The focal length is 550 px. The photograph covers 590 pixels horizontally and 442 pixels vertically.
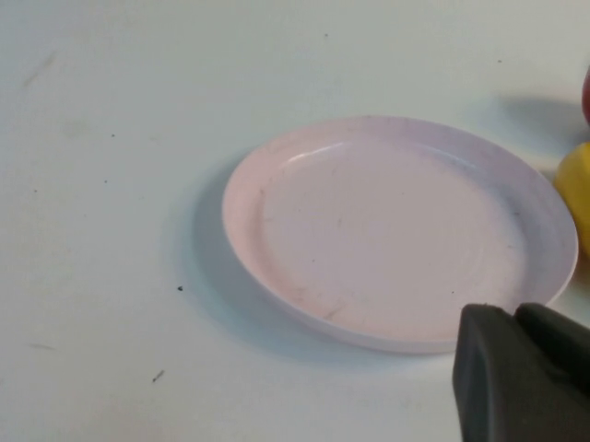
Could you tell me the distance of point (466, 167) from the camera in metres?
0.360

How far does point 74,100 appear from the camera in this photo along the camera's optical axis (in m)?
0.429

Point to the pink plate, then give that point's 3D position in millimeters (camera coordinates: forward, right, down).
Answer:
[387, 229], at (317, 55, 1)

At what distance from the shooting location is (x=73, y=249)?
0.308 meters

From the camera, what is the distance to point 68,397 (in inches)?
9.47

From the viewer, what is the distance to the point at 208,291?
285mm

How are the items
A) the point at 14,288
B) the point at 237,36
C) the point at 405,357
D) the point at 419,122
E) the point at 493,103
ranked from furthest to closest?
1. the point at 237,36
2. the point at 493,103
3. the point at 419,122
4. the point at 14,288
5. the point at 405,357

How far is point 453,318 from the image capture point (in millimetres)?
270

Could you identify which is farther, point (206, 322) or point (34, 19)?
point (34, 19)

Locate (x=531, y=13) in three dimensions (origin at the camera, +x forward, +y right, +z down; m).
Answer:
(0.557, 0.238, -0.214)

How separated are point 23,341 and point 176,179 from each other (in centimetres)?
13.6

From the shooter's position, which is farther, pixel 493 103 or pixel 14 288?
pixel 493 103

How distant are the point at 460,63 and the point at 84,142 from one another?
0.311 meters

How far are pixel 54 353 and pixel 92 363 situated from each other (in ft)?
0.064

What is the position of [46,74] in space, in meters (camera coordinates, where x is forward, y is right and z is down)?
(0.461, -0.201, -0.127)

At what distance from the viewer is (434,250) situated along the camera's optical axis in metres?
0.304

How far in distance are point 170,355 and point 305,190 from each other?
0.446 ft

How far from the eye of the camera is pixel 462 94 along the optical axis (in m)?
0.436
